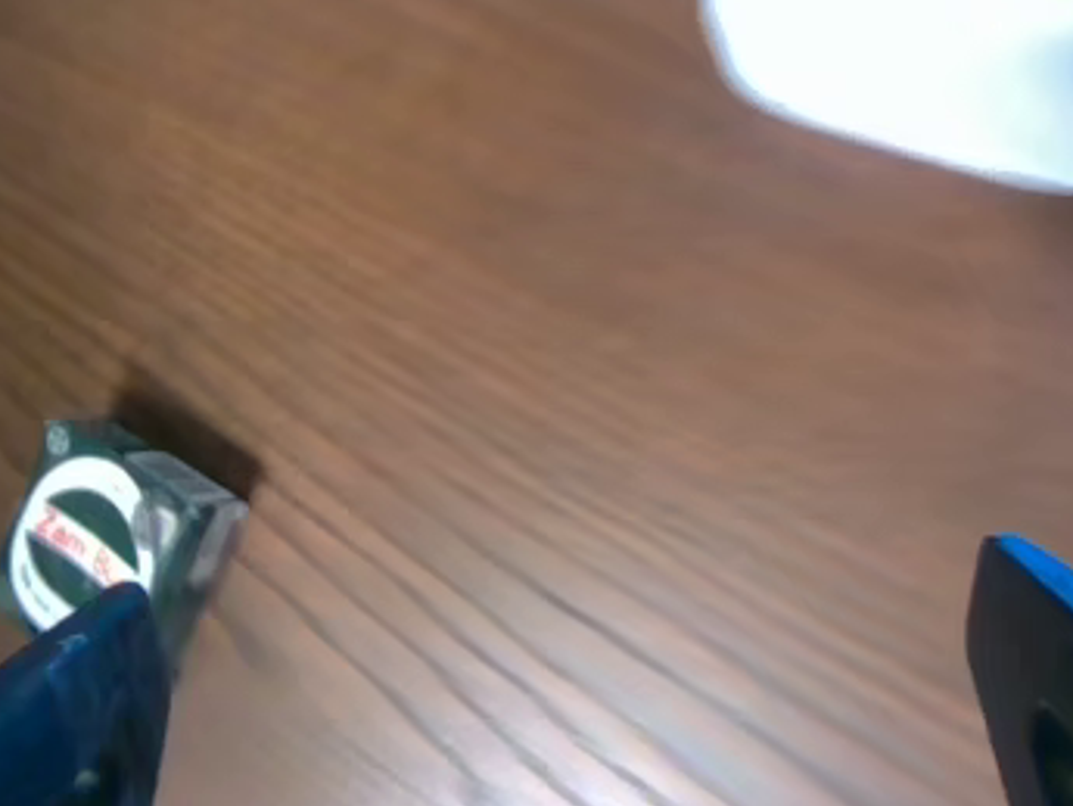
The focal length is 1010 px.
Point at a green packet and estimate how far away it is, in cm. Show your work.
Position in the image: (122, 521)
Opposite edges: (22, 507), (217, 581)
Apparent span = sqrt((217 - 22)^2 + (581 - 507)^2) = 209 px
Physical span ≈ 6.4 cm
Distance = focal length * physical span / apparent span = 1010 * 6.4 / 209 = 30.9 cm
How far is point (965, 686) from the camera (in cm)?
22.1
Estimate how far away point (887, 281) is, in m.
0.239
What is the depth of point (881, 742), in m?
0.226
